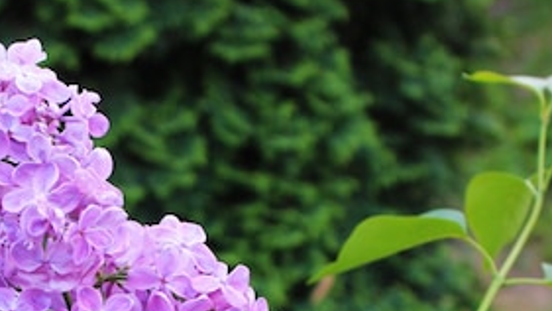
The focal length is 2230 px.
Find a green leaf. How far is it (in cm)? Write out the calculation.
Position in the image: (389, 239)
Edge pixels: (317, 272), (452, 221)
Span in pixels = √((452 - 317)² + (272 - 221)²) = 144 px
Real span ≈ 3.9 cm
Depth = focal length × real span / span in pixels = 2230 × 3.9 / 144 = 60.4 cm
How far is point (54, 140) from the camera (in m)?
0.489
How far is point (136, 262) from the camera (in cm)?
48.9
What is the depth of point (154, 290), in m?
0.484
